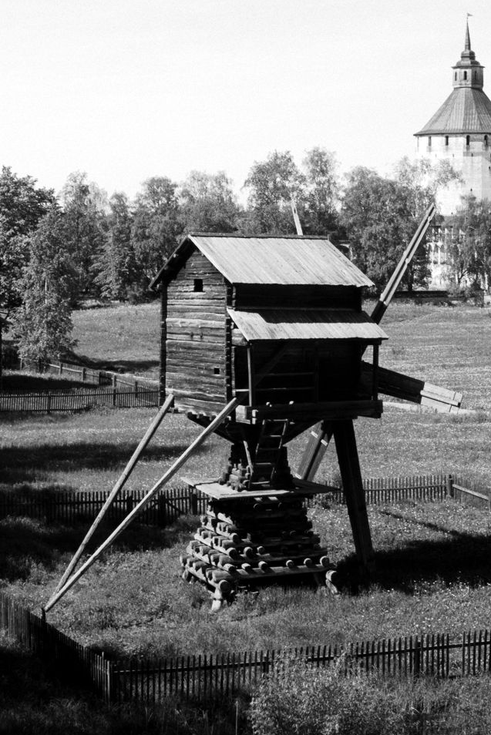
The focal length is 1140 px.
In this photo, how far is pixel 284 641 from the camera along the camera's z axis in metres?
20.3

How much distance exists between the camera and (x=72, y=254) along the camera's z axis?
72.3 meters

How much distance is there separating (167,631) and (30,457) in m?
17.6

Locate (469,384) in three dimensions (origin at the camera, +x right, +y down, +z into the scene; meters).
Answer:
(11.60, 0.89, 59.09)

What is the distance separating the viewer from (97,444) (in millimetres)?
40016

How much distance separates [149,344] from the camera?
77795 mm

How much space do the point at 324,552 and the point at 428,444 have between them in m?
19.2

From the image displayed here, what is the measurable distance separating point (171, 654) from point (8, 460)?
18.5m

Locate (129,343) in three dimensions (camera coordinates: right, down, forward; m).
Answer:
(-7.94, -1.66, 77.73)

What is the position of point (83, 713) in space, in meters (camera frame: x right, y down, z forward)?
(-2.36, 5.03, 16.96)

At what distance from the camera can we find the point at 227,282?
74.9 ft

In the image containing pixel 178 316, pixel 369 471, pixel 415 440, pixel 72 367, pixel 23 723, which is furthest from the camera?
pixel 72 367

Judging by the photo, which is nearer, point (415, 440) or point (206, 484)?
point (206, 484)

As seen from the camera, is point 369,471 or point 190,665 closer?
point 190,665

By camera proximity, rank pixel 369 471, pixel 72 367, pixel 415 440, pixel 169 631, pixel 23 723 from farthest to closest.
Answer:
pixel 72 367
pixel 415 440
pixel 369 471
pixel 169 631
pixel 23 723

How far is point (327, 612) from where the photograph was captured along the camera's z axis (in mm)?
21911

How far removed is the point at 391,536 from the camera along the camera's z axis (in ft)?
92.9

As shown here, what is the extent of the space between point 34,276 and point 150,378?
382 inches

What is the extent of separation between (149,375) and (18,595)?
3811cm

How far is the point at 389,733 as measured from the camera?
16.1m

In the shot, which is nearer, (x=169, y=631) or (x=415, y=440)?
(x=169, y=631)

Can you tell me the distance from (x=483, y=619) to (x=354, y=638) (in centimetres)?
292

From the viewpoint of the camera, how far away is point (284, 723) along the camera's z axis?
51.0 feet
